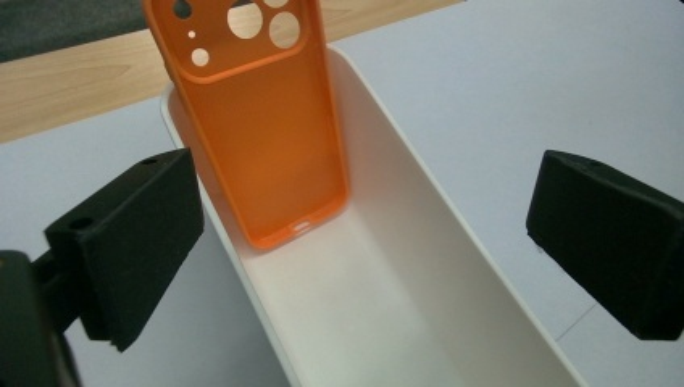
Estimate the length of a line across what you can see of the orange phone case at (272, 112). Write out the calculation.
Actual size ≈ 7.7 cm
Endpoints: (190, 127), (333, 102)
Apparent size = sqrt((333 - 190)^2 + (127 - 102)^2) = 145 px
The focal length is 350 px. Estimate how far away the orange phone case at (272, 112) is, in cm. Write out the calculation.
Depth = focal length * actual size / apparent size = 350 * 7.7 / 145 = 18.6 cm
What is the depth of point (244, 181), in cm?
19.8
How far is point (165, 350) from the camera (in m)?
0.193
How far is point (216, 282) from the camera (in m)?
0.213
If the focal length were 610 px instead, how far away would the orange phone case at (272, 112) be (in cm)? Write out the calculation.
Depth = focal length * actual size / apparent size = 610 * 7.7 / 145 = 32.4 cm
